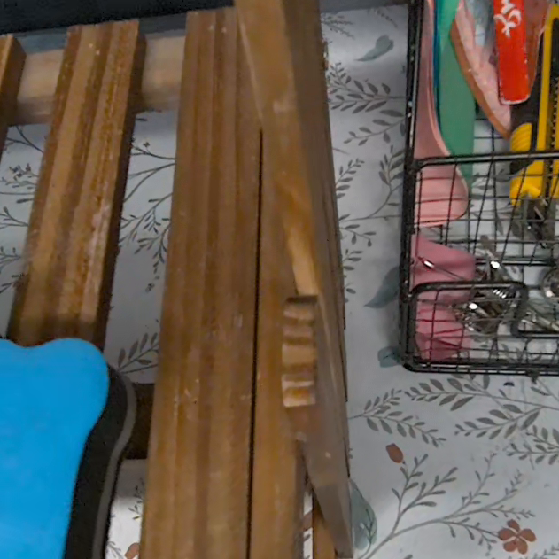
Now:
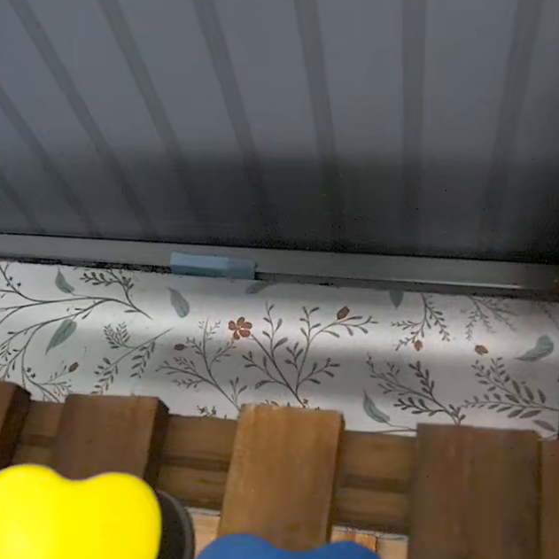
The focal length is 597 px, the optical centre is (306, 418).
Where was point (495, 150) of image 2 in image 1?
out of view
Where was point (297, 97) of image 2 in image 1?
out of view
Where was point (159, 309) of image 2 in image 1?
out of view
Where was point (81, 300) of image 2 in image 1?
out of view
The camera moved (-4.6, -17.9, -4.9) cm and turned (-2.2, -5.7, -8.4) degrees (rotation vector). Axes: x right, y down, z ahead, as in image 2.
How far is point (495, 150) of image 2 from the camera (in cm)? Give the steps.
In image 1: out of view, so can't triangulate
Depth by eye ≈ 36.7 cm
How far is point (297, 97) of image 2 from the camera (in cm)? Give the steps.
In image 1: out of view, so can't triangulate
Depth by eye ≈ 35.8 cm
